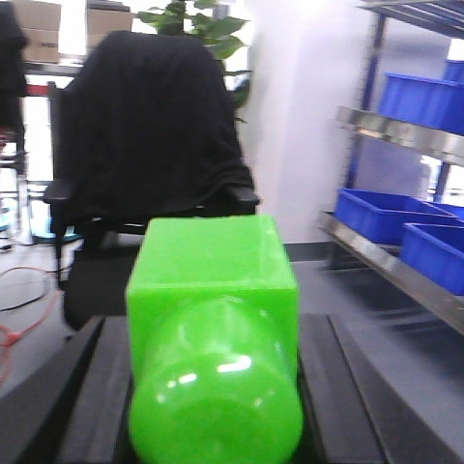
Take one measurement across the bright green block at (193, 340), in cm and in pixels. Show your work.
True size ≈ 3.0 cm
Edges: (130, 342), (298, 338)
Apparent size = √((298 - 130)² + (342 - 338)²) = 168 px
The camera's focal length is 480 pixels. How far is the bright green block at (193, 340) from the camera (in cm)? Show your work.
Distance = focal length × true size / apparent size = 480 × 3.0 / 168 = 8.6 cm
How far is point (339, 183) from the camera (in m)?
2.469
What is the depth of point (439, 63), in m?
2.370
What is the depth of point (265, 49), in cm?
249.4
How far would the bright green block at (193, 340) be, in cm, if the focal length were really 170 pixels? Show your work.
Distance = focal length × true size / apparent size = 170 × 3.0 / 168 = 3.0 cm
